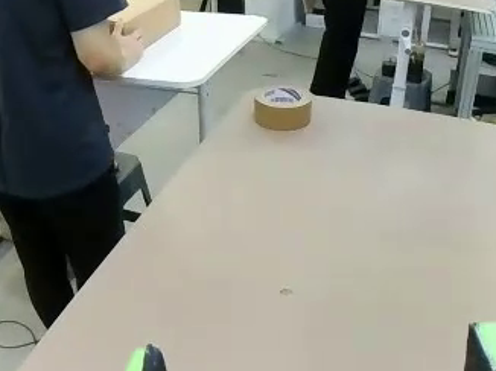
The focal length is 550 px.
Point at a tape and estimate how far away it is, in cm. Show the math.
Position in the image: (283, 110)
Edges: (254, 108), (311, 108)
Apparent size = 311 - 254 = 57 px
True size: about 10.4 cm
Distance from the camera = focal length * true size / apparent size = 550 * 10.4 / 57 = 100.4 cm
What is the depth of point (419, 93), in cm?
258.4
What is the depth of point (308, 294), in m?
0.66
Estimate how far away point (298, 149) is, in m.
0.96
